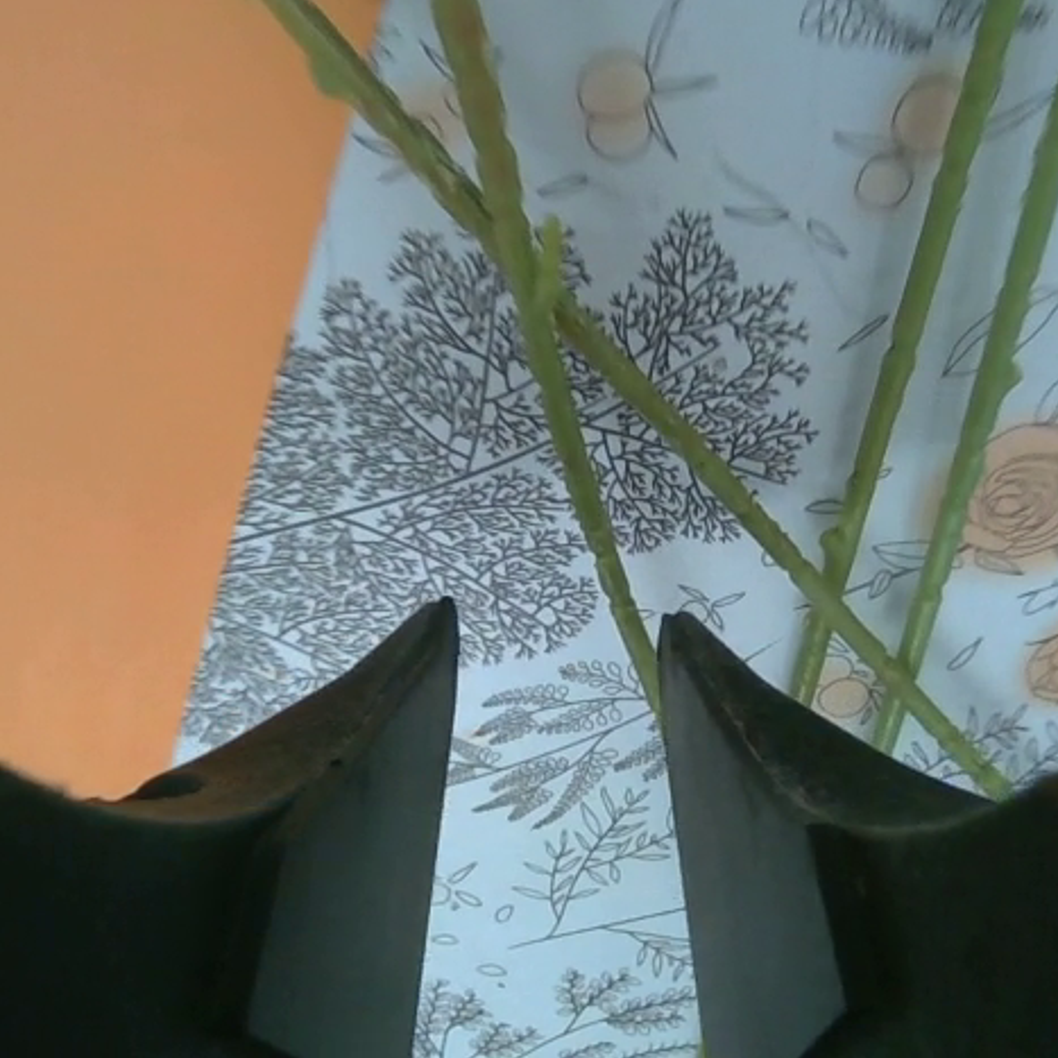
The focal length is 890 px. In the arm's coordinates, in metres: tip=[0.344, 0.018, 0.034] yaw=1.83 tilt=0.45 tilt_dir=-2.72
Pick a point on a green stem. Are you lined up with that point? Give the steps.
Green stem: pixel (533, 279)
Where the gripper would land: (567, 565)
Gap right in the image ≈ -0.004 m
Gap up in the image ≈ 0.054 m
Image right, in the arm's axes = (cos(yaw), sin(yaw)) = (cos(1.83), sin(1.83)) = (-0.256, 0.967)
Image up, in the arm's axes = (-sin(yaw), cos(yaw)) = (-0.967, -0.256)
Move = gap right × image right + gap up × image up = -0.004 × (-0.256, 0.967) + 0.054 × (-0.967, -0.256) = (-0.051, -0.018) m
Goal = tip + move = (0.344, 0.018) + (-0.051, -0.018) = (0.293, 0.000) m
Distance to move = √((-0.051)² + (-0.018)²) = 0.054 m
Lined up (within 0.02 m)? 0.054 ≥ 0.02, so no
